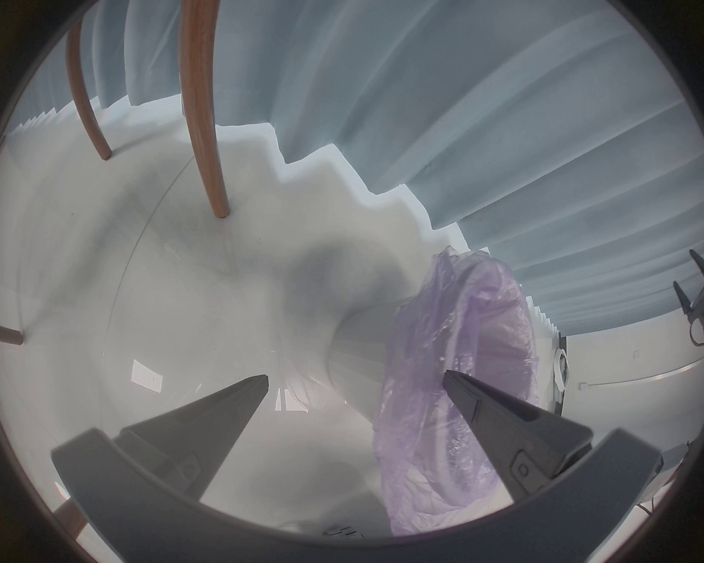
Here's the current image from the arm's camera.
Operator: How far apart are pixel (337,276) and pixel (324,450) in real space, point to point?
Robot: 0.308 meters
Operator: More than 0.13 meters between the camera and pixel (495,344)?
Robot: yes
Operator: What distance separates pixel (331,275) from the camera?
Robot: 0.336 meters
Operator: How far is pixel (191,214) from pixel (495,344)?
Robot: 0.496 meters
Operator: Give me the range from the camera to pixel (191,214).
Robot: 0.243 meters
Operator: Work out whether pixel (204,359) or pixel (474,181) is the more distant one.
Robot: pixel (474,181)
